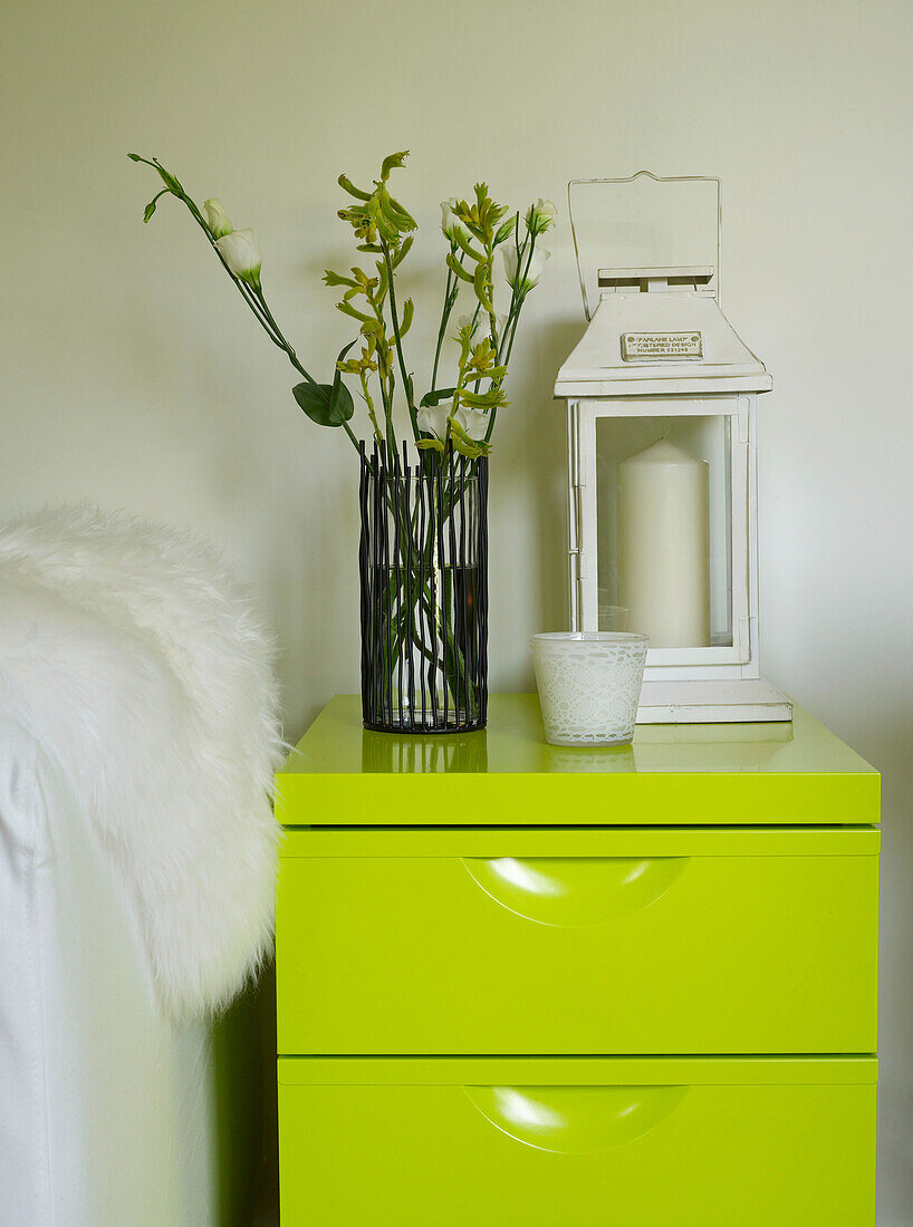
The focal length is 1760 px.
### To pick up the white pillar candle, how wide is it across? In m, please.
0.07

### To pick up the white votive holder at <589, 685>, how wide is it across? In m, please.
0.08

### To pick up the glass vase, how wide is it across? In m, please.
0.10

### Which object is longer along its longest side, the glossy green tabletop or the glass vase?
glossy green tabletop

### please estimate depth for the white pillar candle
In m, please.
1.37

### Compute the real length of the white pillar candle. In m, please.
0.16

